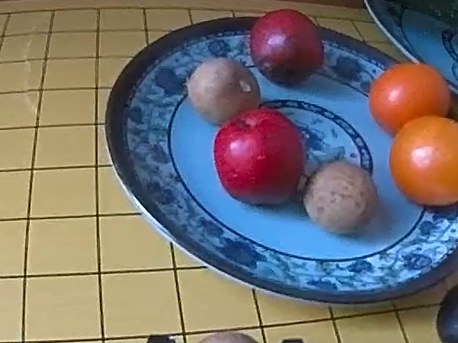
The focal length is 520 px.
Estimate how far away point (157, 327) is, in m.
0.147
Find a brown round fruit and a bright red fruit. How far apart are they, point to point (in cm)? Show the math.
Brown round fruit: pixel (341, 202), depth ~ 15.7 cm
Bright red fruit: pixel (257, 149), depth ~ 15.5 cm
Offset across the image ~ 3.1 cm
Depth offset = 15.7 - 15.5 = 0.2 cm
Total distance = sqrt(offset across the image**2 + depth offset**2) = sqrt(3.1**2 + 0.2**2) = 3.1 cm
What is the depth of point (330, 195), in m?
0.158
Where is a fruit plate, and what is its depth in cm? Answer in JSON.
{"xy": [159, 142], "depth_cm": 18.3}
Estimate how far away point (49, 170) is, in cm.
17.6
